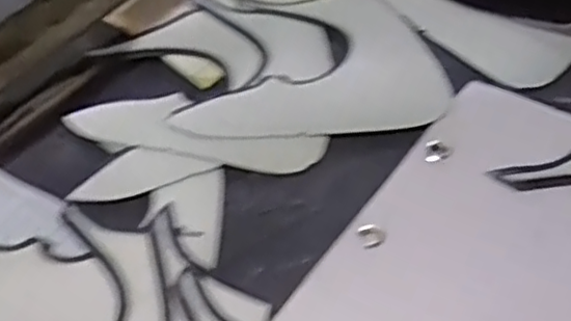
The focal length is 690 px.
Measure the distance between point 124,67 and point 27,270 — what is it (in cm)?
19.8

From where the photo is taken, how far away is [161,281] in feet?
1.338

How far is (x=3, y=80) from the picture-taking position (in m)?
0.507

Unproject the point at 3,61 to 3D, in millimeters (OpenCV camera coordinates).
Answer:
(-195, -67, 514)

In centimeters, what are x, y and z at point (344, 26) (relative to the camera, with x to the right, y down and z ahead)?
(4.8, -10.6, 55.7)

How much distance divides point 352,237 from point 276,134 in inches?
3.91

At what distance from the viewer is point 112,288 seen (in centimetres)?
41.3

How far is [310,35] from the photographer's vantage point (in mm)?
554

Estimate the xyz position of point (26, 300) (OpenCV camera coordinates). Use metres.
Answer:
(-0.152, 0.083, 0.421)

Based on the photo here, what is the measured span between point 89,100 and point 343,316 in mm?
285

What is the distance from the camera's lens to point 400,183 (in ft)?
1.424

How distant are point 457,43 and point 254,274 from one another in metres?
0.243

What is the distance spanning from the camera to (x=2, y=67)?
20.21 inches

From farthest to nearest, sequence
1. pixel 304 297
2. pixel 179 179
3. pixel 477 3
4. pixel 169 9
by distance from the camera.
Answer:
pixel 169 9 → pixel 477 3 → pixel 179 179 → pixel 304 297

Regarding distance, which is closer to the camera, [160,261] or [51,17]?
[160,261]

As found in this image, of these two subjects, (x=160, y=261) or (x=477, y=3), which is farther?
(x=477, y=3)

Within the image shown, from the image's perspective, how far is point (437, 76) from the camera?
49.7 centimetres

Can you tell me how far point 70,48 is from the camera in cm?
56.5

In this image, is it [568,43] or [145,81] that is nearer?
[568,43]

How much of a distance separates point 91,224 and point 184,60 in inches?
6.56

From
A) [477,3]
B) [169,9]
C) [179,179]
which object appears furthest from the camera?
[169,9]

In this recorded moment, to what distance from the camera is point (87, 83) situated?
56.5 centimetres
